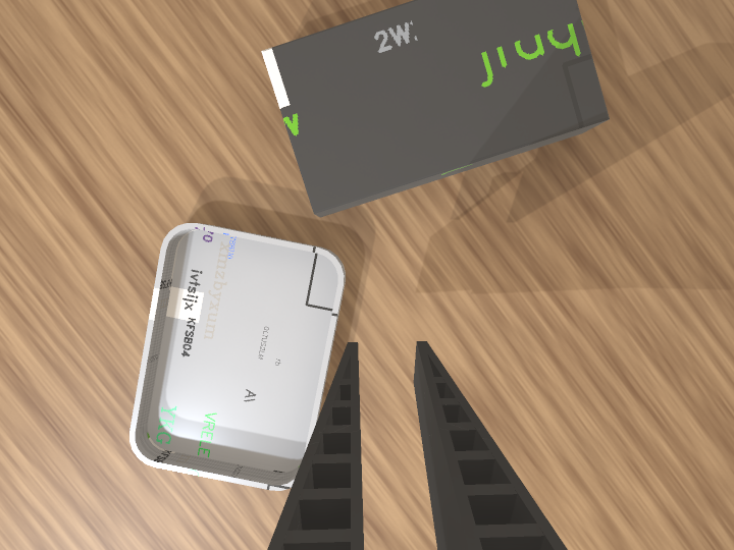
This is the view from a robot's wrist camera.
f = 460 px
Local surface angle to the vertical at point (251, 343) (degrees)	90
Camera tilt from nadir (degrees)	4
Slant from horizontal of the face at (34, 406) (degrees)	0
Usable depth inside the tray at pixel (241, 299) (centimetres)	1.0
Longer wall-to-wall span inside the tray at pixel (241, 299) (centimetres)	8.7
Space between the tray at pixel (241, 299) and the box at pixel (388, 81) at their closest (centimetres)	1.1
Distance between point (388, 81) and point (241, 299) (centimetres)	9.4
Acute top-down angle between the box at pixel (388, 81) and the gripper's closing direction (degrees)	17
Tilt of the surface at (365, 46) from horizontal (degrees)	0
